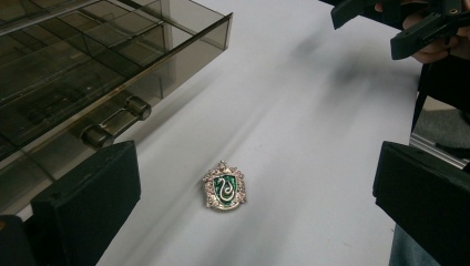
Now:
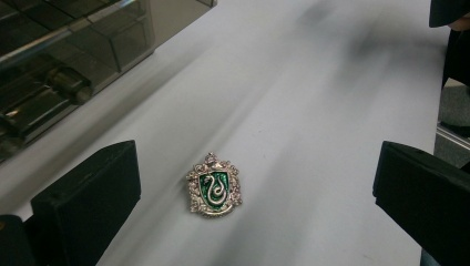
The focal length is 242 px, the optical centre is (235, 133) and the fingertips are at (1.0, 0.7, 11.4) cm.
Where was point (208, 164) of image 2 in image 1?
[220, 169]
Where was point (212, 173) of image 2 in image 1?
[223, 176]
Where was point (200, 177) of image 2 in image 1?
[213, 179]
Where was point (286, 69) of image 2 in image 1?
[281, 94]
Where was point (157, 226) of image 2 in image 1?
[180, 217]
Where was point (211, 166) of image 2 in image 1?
[222, 171]
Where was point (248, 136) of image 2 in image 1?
[252, 148]
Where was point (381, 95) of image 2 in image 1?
[361, 115]
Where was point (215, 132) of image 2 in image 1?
[225, 145]
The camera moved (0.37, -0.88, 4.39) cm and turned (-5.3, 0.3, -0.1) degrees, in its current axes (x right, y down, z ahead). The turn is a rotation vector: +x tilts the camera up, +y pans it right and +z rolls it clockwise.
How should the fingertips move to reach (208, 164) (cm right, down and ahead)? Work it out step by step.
Same point in image 1: (220, 169)
Lens distortion: small
With the camera's turn undone = (220, 169) rotated by (5.3, -0.3, 0.1) degrees = (219, 146)
Shift in y = 146 - 164 = -18 px
Pixels from centre = 146 - 133 = 13 px
Depth = (focal length · move down - pixels from centre · move ahead) / shift = (242 · (-0.88) - 13 · 4.39) / (-18) = (-212.96 - 57.07) / (-18) = -270.03 / (-18) = 15.0 cm
Right of the camera = (x - centre x) · depth / focal length = (208 - 235) · 15.0 / 242 = -1.7 cm
Down from the camera = (y - centre y) · depth / focal length = (164 - 133) · 15.0 / 242 = 1.9 cm
Offset = (right, down, depth) - fingertips = (-1.7, 1.9, 15.0) - (1.0, 0.7, 11.4) = (-2.7, 1.2, 3.6) cm
Between the fingers? no
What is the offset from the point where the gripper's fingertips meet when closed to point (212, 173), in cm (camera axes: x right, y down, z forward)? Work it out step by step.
Same point in image 1: (223, 176)
Lens distortion: small
With the camera's turn undone = (223, 176) rotated by (5.3, -0.3, 0.1) degrees = (222, 153)
Shift in y = 153 - 173 = -20 px
Pixels from centre = 153 - 133 = 20 px
Depth = (focal length · move down - pixels from centre · move ahead) / shift = (242 · (-0.88) - 20 · 4.39) / (-20) = (-212.96 - 87.8) / (-20) = -300.76 / (-20) = 15.0 cm
Right of the camera = (x - centre x) · depth / focal length = (212 - 235) · 15.0 / 242 = -1.4 cm
Down from the camera = (y - centre y) · depth / focal length = (173 - 133) · 15.0 / 242 = 2.5 cm
Offset = (right, down, depth) - fingertips = (-1.4, 2.5, 15.0) - (1.0, 0.7, 11.4) = (-2.4, 1.8, 3.6) cm
Between the fingers? no
